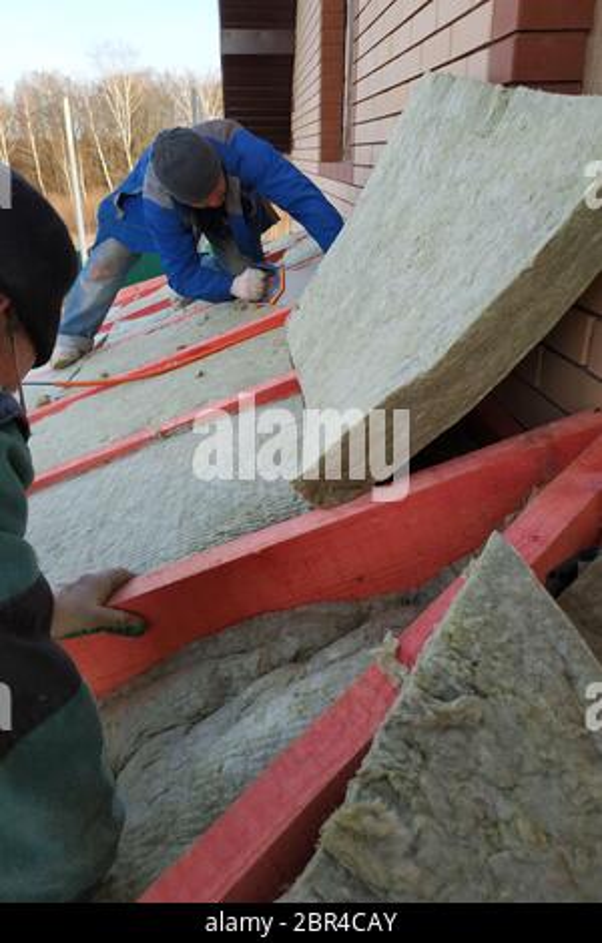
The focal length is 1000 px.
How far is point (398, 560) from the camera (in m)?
1.63
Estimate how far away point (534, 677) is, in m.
1.28
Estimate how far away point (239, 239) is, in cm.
357.2
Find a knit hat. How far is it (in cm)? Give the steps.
Position in the image: (185, 165)
Endpoints: (165, 131), (205, 199)
Size in pixels = sqrt((205 - 165)**2 + (199 - 131)**2) = 79 px
Physical size ~ 23.1 cm
Depth = focal length * physical size / size in pixels = 1000 * 23.1 / 79 = 292.4 cm
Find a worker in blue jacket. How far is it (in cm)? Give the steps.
Position in the image: (185, 213)
Endpoints: (63, 311), (289, 163)
Size in pixels = sqrt((289 - 63)**2 + (311 - 163)**2) = 270 px
Physical size ~ 88.3 cm
Depth = focal length * physical size / size in pixels = 1000 * 88.3 / 270 = 327.0 cm
